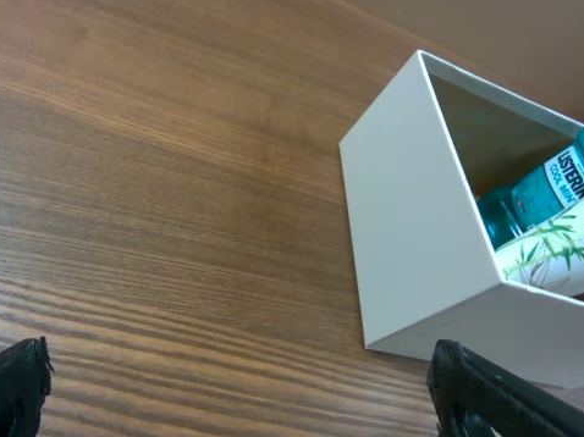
Question: State the gripper-frame displacement from the fingertips to the box near 448,138. Use cm. Number only. Count right and up and forward as positive.
Answer: 11.8, 1.4, 15.1

Question: To grab the bottle near 567,259, do I steer left or right?
Answer: right

Question: Estimate the distance from the camera to the bottle near 567,259. Use cm. Number only.
Answer: 25.6

